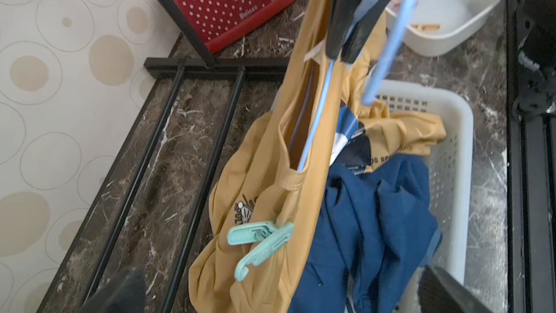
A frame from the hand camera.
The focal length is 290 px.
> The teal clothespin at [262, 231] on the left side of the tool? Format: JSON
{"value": true}
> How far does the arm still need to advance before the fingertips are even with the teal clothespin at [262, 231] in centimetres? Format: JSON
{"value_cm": 9.9}
